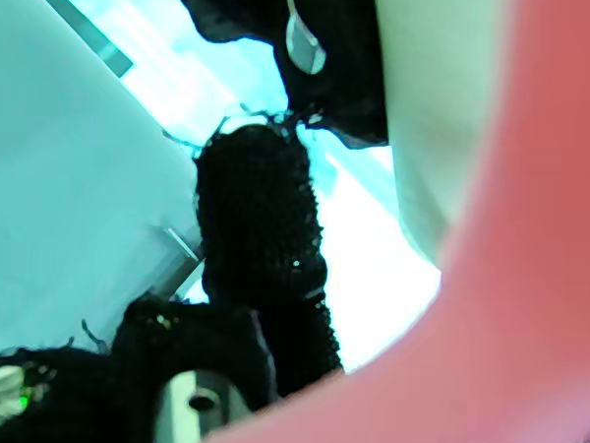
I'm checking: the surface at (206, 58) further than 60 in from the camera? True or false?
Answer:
False
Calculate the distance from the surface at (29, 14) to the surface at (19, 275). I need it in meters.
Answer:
Around 0.097 m
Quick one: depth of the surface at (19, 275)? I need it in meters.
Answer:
Around 0.174 m
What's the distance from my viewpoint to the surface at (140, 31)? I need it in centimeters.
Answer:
Around 70.0 cm
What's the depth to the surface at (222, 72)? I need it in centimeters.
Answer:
Around 77.4 cm
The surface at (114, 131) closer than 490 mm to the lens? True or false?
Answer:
True
